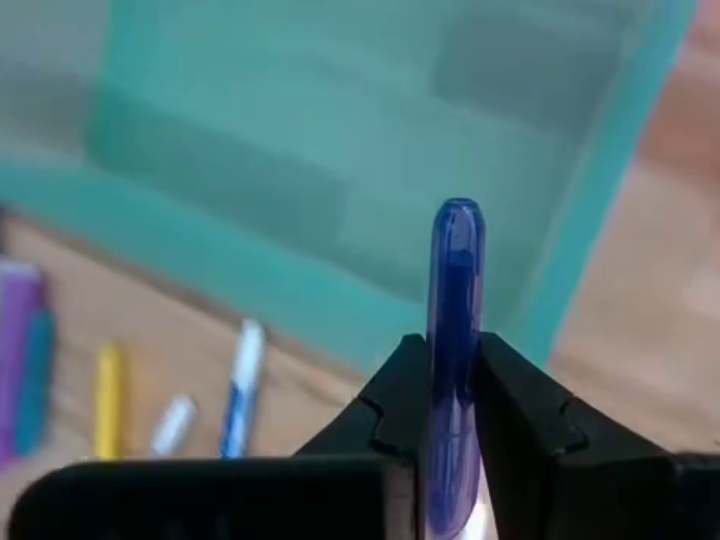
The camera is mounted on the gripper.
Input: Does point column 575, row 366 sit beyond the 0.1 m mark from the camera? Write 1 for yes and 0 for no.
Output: 1
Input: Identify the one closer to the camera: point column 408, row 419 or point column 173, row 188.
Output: point column 408, row 419
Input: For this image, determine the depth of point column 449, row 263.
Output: approx. 0.101 m
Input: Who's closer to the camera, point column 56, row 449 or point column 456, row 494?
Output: point column 456, row 494
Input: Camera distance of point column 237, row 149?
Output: approx. 0.230 m
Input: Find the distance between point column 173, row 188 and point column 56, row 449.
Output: approx. 0.172 m
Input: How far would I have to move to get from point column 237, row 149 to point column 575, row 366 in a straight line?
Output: approx. 0.176 m
